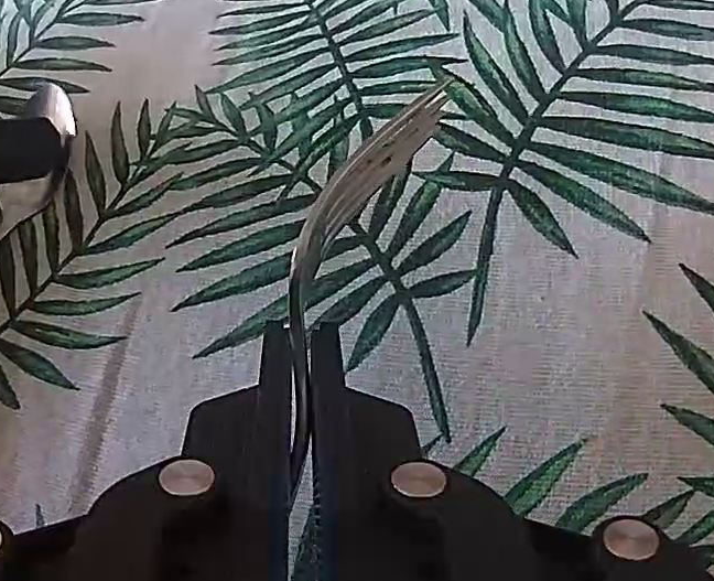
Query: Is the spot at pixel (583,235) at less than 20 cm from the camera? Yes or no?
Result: Yes.
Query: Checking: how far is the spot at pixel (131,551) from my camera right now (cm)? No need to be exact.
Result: 7 cm.
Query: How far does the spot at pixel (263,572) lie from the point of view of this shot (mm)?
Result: 75 mm.
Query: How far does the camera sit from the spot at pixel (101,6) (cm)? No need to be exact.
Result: 23 cm.
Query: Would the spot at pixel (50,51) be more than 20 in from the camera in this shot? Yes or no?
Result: No.
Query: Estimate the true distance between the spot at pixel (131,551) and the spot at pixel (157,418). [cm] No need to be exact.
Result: 9 cm.
